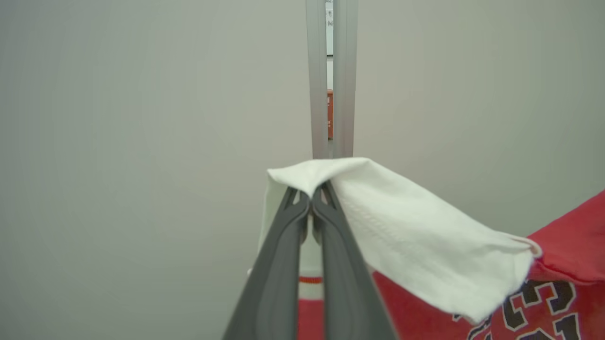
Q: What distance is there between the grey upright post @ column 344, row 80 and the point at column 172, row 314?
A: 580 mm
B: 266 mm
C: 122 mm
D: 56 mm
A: A
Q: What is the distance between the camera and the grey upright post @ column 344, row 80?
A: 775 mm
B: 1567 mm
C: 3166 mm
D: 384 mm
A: D
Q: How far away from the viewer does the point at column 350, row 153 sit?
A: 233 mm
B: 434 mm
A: B
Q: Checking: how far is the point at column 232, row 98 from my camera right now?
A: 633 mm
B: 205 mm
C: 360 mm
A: C
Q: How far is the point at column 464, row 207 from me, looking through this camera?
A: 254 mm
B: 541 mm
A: B
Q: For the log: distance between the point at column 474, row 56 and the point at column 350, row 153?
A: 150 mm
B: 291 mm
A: B
